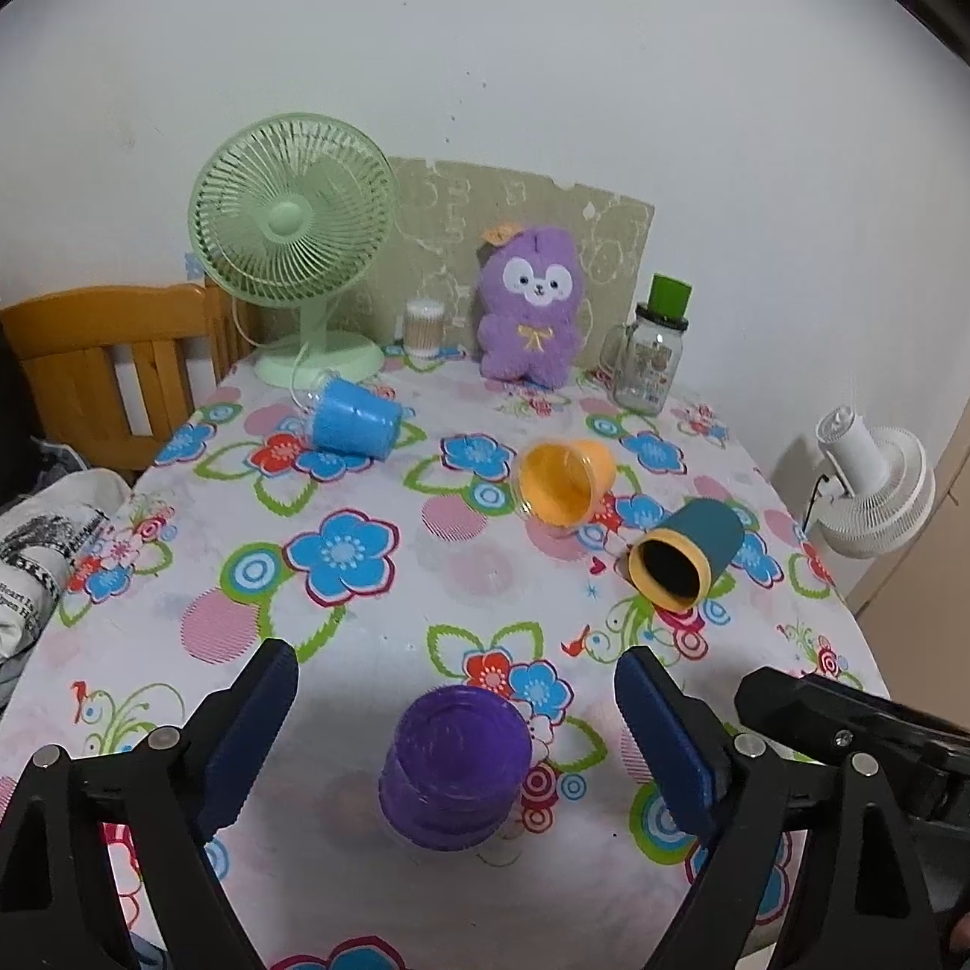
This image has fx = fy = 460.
### If the image were rotated 180 degrees in its own plane, which side of the blue cup at (351, 426) would the purple plush toy be on, left or right?
[A] right
[B] left
B

### Suppose the picture is mirrored left-to-right. Is the green lid then to the left or right of the purple cup at (454, 767)?
[A] right
[B] left
B

### If the purple plush toy and the green fan were slid sideways until both sat on one line of sight from the camera, which would be hidden behind the other, the purple plush toy or the green fan?
[A] the green fan
[B] the purple plush toy
B

### If I tell someone standing where the camera is to look right of the green lid to find the green fan, is that correct advice?
[A] no
[B] yes
A

### Suppose a caption reads 'the blue cup at (351, 426) appears on the right side of the orange cup at (564, 482)'. Is the caption correct?
[A] no
[B] yes
A

### If the camera's far clipping plane were pulled steadily inward, which of the purple plush toy or the purple cup at (454, 767) would get clipped first?
[A] the purple cup
[B] the purple plush toy
B

